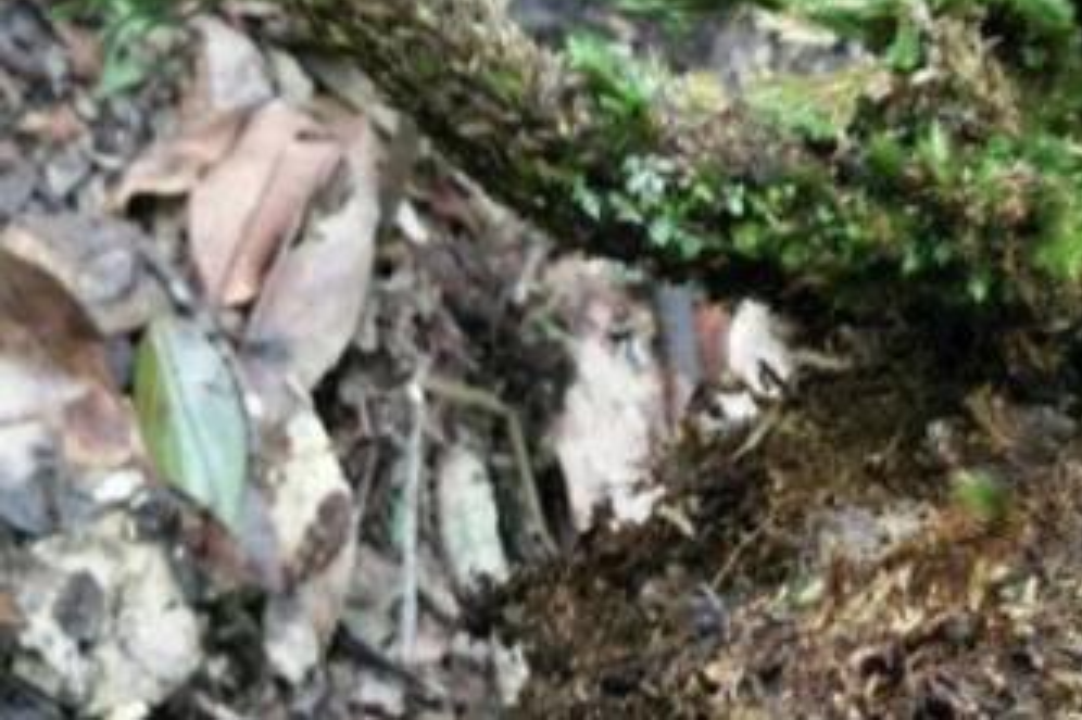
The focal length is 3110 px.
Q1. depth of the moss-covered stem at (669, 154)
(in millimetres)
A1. 652

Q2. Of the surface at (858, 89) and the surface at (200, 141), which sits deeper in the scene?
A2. surface at (200, 141)

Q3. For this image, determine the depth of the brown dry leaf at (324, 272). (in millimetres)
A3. 984

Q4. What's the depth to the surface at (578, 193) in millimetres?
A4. 649

